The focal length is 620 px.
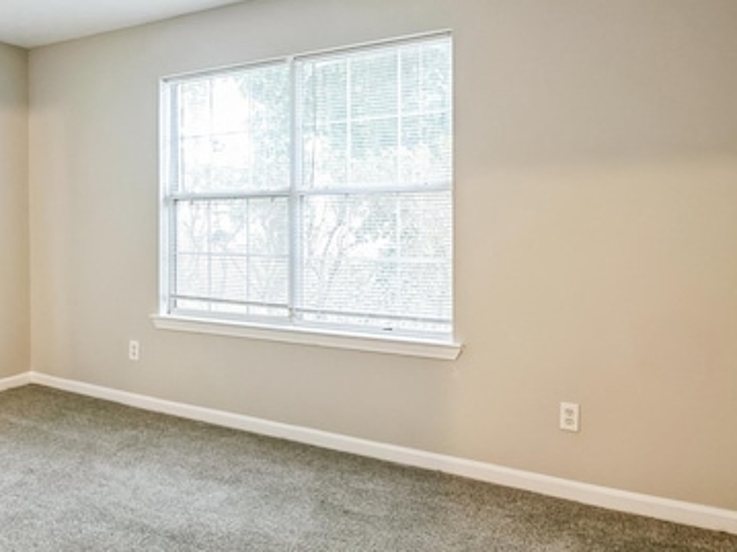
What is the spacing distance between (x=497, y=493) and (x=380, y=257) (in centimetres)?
120

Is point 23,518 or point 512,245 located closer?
point 23,518

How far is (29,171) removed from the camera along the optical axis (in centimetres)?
420

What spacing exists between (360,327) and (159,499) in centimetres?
128

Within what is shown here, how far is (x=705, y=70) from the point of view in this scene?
2.55m

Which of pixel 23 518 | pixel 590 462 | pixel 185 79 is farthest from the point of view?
pixel 185 79

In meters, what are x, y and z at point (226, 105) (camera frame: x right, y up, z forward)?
(-0.86, 1.02, 3.56)

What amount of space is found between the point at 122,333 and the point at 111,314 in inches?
5.8

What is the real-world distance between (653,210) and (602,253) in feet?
0.83

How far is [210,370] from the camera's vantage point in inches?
144

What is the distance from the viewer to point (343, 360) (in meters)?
3.30

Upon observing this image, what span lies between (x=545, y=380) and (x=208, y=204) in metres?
2.09

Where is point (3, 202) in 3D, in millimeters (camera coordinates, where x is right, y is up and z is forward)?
(-2598, 521, 4038)

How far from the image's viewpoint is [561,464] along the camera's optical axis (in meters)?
2.90

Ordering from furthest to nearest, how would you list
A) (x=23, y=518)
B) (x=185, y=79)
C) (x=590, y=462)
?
1. (x=185, y=79)
2. (x=590, y=462)
3. (x=23, y=518)

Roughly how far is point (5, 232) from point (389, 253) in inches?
111

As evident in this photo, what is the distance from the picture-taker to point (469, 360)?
119 inches

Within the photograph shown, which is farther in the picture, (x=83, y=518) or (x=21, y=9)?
(x=21, y=9)

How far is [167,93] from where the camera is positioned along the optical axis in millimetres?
3706

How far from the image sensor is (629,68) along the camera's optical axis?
8.71 ft

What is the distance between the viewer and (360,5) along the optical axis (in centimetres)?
311

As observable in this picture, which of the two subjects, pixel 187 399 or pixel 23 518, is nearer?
pixel 23 518

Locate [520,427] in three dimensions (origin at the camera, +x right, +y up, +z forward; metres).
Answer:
(0.65, -0.67, 2.95)
